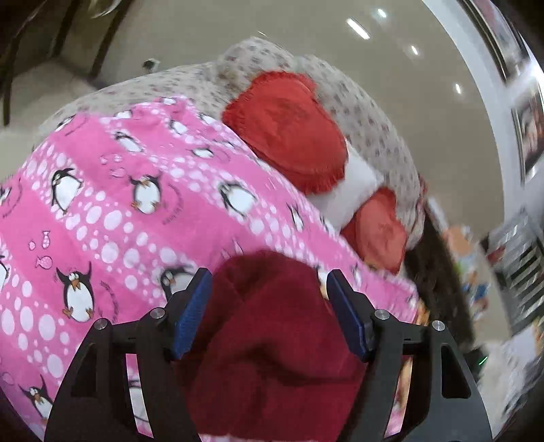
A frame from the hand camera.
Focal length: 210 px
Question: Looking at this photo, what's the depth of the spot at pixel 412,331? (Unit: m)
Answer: around 0.063 m

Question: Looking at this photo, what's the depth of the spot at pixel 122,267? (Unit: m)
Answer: around 0.167 m

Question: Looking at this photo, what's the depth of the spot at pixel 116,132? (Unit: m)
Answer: around 0.221 m

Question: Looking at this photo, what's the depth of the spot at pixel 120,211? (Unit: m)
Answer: around 0.178 m

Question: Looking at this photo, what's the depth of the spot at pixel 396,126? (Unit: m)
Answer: around 0.856 m

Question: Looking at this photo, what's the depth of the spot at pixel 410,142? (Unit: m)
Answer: around 0.903 m

